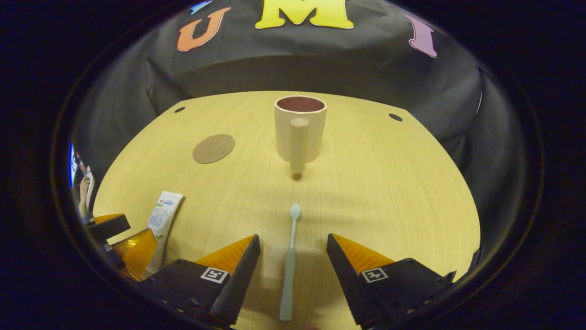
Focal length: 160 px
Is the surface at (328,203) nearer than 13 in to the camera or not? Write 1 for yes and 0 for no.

1

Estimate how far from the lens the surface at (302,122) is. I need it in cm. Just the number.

17.2

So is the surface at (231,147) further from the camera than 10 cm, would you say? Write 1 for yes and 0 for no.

1

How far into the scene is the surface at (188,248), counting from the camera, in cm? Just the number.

14.4

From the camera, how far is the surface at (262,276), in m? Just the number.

0.128

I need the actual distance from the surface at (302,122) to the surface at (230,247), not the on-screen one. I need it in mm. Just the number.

162

